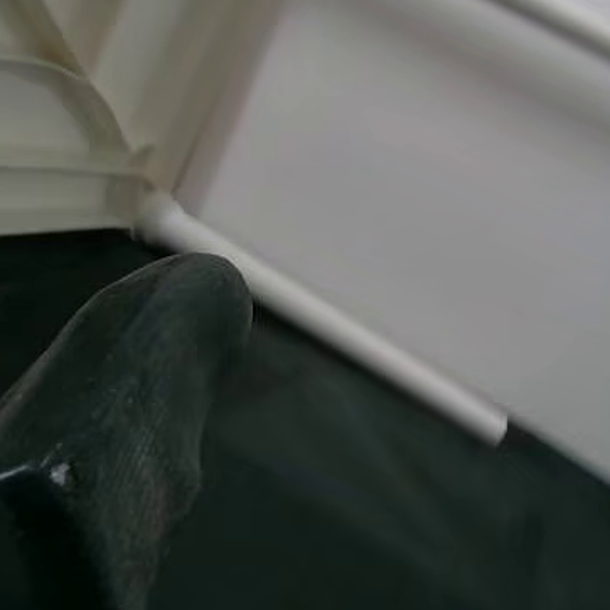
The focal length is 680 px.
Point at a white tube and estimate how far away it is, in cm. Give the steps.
Location: (167, 226)
Edge pixels: (142, 207), (501, 439)
Size in the image = √((501 - 142)² + (439 - 207)²) = 427 px
True size ≈ 37.4 cm
Depth = focal length × true size / size in the image = 680 × 37.4 / 427 = 59.6 cm
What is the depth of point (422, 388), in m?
0.608
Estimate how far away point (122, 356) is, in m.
0.067
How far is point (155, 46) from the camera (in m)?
0.491
